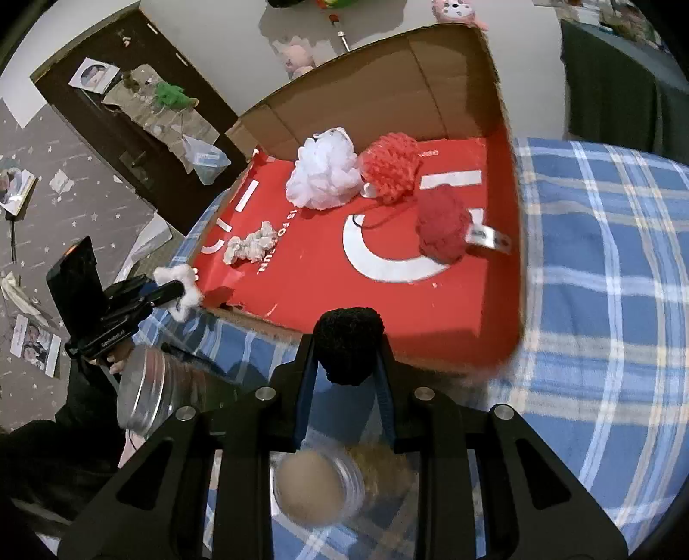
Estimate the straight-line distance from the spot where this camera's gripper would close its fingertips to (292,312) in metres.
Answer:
0.126

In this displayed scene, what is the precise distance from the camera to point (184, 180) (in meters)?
1.204

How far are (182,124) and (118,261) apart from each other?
2.632 feet

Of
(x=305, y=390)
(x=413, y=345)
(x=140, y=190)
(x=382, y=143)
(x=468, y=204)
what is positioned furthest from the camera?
(x=140, y=190)

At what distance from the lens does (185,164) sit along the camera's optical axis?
1.179 metres

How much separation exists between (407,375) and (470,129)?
0.909 feet

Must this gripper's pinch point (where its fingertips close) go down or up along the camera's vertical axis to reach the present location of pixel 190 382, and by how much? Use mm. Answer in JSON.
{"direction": "down", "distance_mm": 26}

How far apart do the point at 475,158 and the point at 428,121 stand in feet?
0.236

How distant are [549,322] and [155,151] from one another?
1596mm

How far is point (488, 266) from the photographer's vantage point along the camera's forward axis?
16.8 centimetres

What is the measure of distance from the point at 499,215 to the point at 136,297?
14.65 inches

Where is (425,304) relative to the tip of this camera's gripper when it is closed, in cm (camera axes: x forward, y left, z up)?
(5.3, -5.8, 1.5)

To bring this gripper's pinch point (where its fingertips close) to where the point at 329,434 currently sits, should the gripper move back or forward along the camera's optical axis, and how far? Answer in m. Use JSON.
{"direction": "forward", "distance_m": 0.037}

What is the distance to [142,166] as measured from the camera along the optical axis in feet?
3.270

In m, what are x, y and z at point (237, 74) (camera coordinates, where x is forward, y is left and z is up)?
(1.121, 0.601, 1.154)

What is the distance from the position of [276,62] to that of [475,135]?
130.4 centimetres

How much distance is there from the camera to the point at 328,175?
0.259 meters

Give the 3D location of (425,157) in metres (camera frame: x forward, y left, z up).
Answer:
(0.271, -0.094, 0.132)

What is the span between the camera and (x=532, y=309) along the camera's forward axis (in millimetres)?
140

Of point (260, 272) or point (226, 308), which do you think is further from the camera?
point (260, 272)

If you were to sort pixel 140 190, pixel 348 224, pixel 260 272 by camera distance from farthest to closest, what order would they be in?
pixel 140 190 → pixel 260 272 → pixel 348 224

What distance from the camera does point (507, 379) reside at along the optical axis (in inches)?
5.04

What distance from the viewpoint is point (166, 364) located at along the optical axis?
4.68 inches

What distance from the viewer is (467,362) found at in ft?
0.471

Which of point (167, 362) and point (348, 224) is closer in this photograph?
point (167, 362)

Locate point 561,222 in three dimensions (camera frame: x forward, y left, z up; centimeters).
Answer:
(15.2, -17.1, 4.1)

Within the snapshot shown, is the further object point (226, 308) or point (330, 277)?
point (226, 308)
